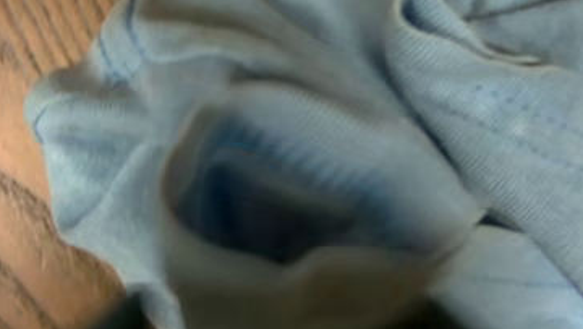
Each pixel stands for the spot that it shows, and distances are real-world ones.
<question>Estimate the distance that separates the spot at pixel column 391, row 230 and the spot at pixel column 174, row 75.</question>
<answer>Just about 0.052 meters.</answer>
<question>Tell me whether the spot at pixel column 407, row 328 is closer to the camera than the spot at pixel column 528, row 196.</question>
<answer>Yes</answer>
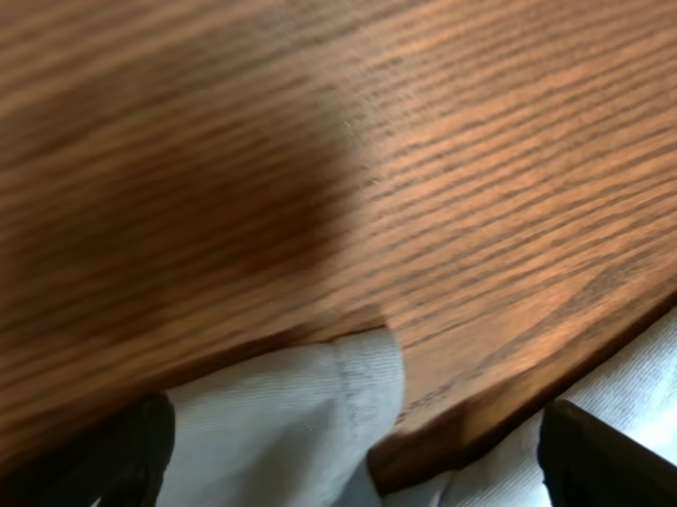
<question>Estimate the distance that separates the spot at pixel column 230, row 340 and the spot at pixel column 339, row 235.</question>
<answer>Just about 0.039 meters.</answer>
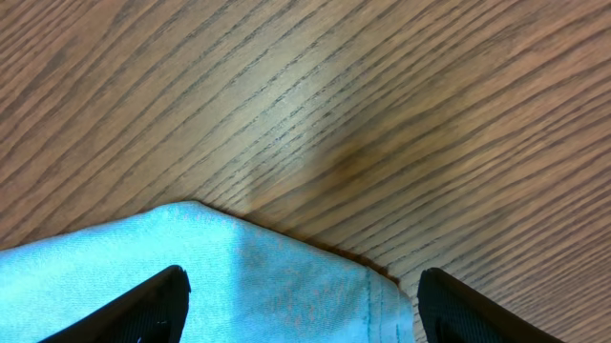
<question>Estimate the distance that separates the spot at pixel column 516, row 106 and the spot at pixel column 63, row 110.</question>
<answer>Just about 0.225 meters.</answer>
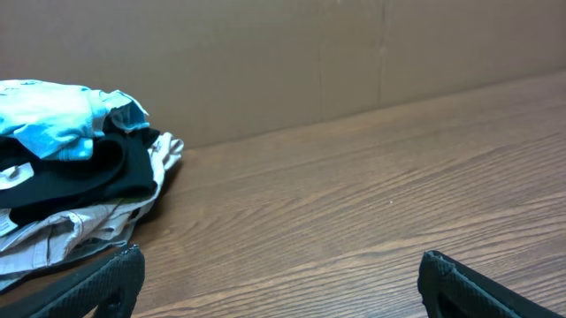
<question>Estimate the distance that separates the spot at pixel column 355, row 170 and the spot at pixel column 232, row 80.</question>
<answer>Just about 0.295 meters.</answer>
